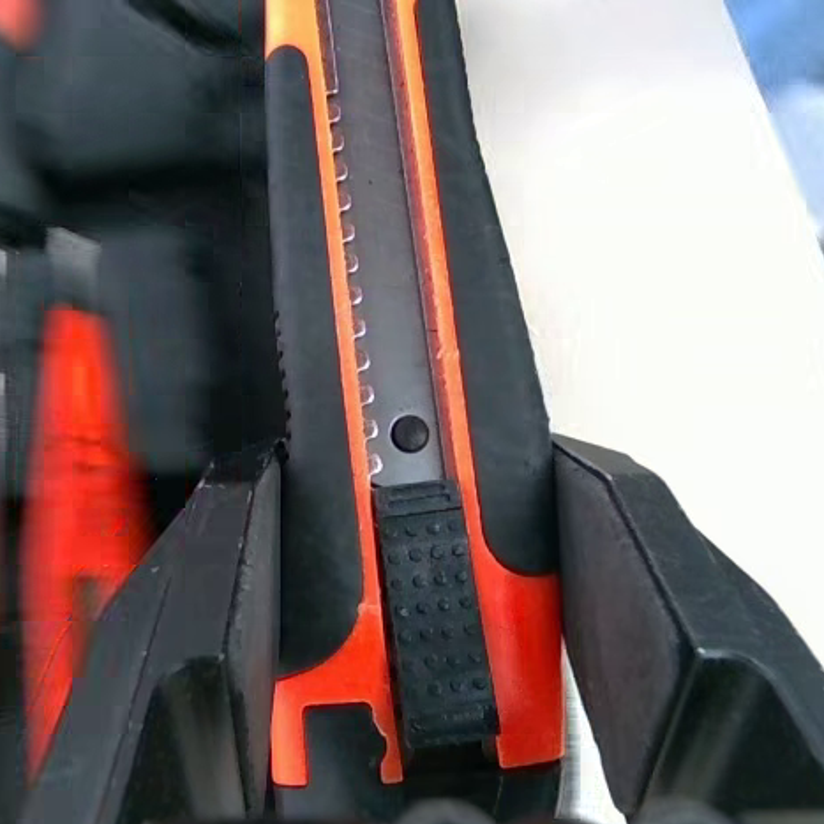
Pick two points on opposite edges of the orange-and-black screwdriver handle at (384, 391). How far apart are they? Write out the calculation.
Physical span ≈ 3.5 cm
Edges: (286, 393), (540, 390)
Span in pixels = √((540 - 286)² + (393 - 390)²) = 254 px
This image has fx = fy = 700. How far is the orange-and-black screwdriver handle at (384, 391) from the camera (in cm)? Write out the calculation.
Distance = focal length · physical span / span in pixels = 700 · 3.5 / 254 = 9.6 cm
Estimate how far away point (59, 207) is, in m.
0.143
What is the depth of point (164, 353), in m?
0.120
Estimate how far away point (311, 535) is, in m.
0.091
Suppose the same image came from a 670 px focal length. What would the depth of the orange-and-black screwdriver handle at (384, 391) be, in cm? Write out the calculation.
Distance = focal length · physical span / span in pixels = 670 · 3.5 / 254 = 9.2 cm
